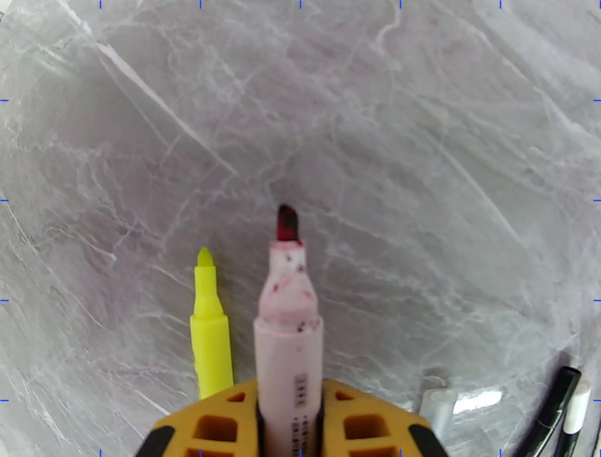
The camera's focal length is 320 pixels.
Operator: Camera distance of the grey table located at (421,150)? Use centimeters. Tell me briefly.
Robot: I'd estimate 11.3 cm.
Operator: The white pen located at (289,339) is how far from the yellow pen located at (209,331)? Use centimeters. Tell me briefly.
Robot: Roughly 5.7 cm.
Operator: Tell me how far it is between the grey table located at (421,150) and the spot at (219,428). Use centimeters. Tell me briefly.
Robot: About 11.7 cm apart.
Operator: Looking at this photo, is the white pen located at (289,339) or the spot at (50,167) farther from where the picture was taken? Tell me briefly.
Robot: The spot at (50,167) sits farther back.
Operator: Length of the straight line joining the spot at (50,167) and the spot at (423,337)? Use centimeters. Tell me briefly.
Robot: Best guess: 20.6 cm.
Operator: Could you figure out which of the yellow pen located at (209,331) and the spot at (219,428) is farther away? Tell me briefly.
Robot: The yellow pen located at (209,331) sits farther back.
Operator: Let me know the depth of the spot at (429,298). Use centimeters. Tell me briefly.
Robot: I'd say 11.2 cm.
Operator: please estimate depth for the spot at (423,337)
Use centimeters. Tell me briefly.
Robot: Its depth is about 11.2 cm.
